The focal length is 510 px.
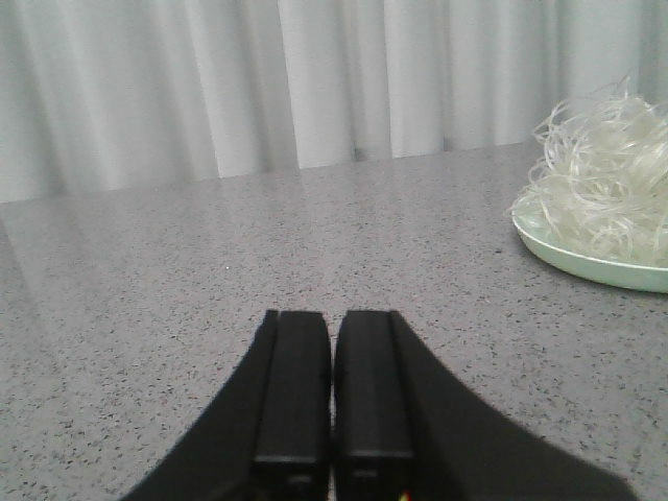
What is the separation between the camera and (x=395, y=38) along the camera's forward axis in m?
0.65

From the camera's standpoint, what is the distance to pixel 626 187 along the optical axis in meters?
0.32

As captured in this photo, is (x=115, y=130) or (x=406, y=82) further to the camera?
(x=115, y=130)

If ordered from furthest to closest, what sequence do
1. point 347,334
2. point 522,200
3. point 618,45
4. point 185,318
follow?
point 618,45 > point 522,200 > point 185,318 > point 347,334

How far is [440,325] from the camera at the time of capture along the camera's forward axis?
0.29 metres

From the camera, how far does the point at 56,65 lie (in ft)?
2.27

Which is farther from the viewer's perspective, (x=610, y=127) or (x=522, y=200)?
(x=522, y=200)

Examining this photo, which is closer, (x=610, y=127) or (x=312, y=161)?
(x=610, y=127)

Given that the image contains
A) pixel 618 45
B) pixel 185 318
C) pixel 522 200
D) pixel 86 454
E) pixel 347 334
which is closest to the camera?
pixel 347 334

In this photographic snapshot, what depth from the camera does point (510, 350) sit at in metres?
0.27

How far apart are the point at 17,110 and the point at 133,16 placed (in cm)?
20.1

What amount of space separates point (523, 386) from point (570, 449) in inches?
1.55

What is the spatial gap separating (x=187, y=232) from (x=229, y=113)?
0.24 metres

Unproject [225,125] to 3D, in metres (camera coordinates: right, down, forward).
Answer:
(-0.149, -0.139, 0.701)

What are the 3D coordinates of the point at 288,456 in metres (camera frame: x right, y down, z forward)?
(-0.006, 0.032, 0.071)

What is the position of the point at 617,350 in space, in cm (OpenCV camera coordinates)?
(13.9, 6.1, 25.5)

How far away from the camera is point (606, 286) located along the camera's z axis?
313 millimetres

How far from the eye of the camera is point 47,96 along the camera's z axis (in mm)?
707

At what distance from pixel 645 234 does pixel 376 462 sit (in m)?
0.29

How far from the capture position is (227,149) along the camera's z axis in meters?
0.71

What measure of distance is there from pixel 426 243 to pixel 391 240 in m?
0.03

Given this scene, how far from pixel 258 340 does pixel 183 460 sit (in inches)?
1.38

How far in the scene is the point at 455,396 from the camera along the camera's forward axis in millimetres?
79
